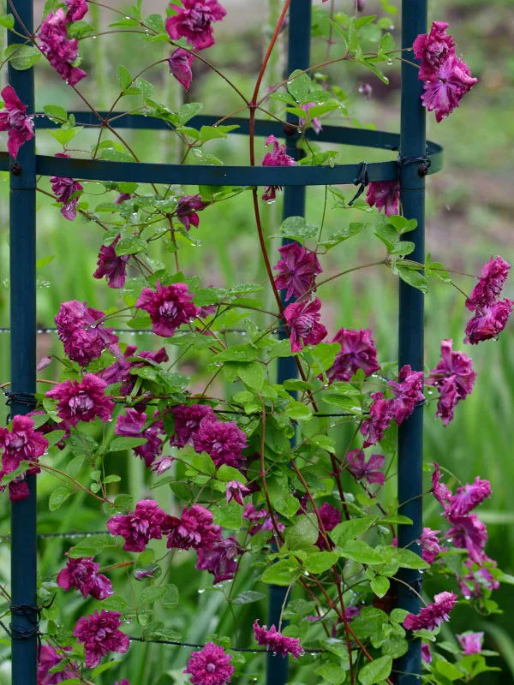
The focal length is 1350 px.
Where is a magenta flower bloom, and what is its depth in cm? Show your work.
Position in the image: (451, 379)
Endpoints: (447, 425), (452, 341)
Size in pixels = sqrt((452 - 447)**2 + (425 - 341)**2) = 84 px
True size ~ 6.4 cm
Distance from the camera = focal length * true size / size in pixels = 1350 * 6.4 / 84 = 102.9 cm
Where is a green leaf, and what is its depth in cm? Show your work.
Position in the image: (351, 529)
Endpoints: (331, 538), (377, 517)
Size in pixels = sqrt((377 - 331)**2 + (538 - 517)**2) = 51 px
True size ~ 3.6 cm
Distance from the camera = focal length * true size / size in pixels = 1350 * 3.6 / 51 = 95.3 cm
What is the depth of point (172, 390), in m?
0.967
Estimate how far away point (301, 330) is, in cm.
94.2
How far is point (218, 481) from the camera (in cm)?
94.1
